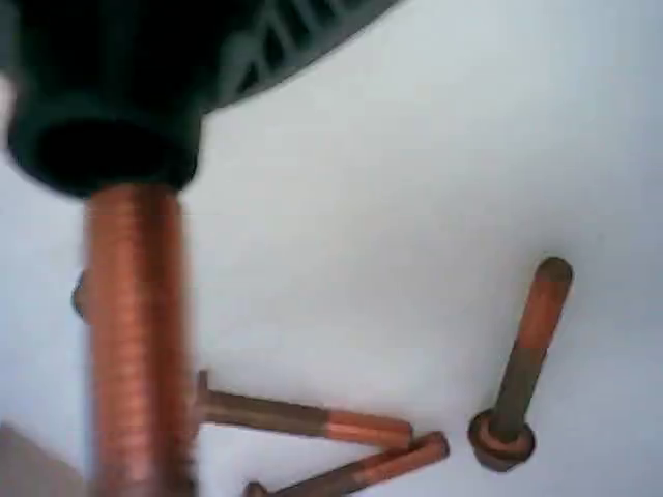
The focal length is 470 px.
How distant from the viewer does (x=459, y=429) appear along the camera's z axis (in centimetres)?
21.5

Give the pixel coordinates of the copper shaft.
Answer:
(140, 330)

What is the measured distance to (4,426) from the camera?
20.4 cm

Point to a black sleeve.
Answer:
(103, 124)

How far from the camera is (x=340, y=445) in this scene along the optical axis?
209 mm

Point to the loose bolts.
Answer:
(300, 419)
